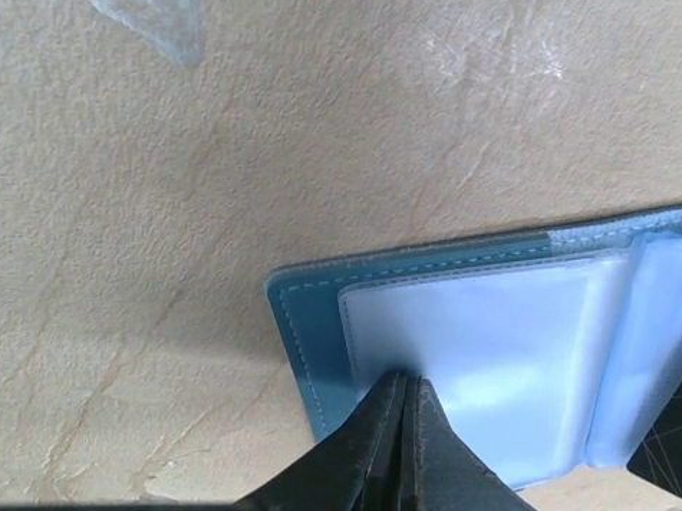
As the crow flies, the surface at [468, 284] to the surface at [365, 257] is 2.2cm.
Comparing the surface at [365, 257] and the surface at [102, 475], the smaller distance from the camera belongs to the surface at [365, 257].
The surface at [487, 503] appears at a camera distance of 7.3cm.
The real-world distance between the surface at [487, 503] and the surface at [102, 475] is approximately 12.8cm.
The surface at [303, 108] is at a depth of 10.2cm.
Along the camera's viewing axis, the surface at [468, 284] is 12.6cm out.
The distance between the lens and the surface at [147, 7] is 9.1cm.
The camera sees the surface at [43, 467] at a depth of 16.4cm.
